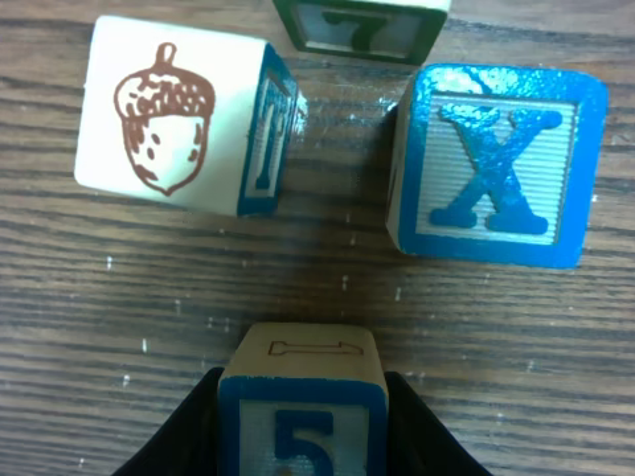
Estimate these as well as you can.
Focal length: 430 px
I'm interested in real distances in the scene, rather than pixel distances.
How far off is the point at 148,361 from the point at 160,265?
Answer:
about 2.5 centimetres
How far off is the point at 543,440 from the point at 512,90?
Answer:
about 8.4 centimetres
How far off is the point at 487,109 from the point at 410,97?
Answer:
about 1.2 centimetres
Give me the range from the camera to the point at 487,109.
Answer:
about 6.7 centimetres
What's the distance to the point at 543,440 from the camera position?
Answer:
about 10.3 centimetres
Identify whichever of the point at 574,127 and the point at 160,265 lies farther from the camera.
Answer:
the point at 160,265
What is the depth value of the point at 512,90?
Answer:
about 6.6 centimetres
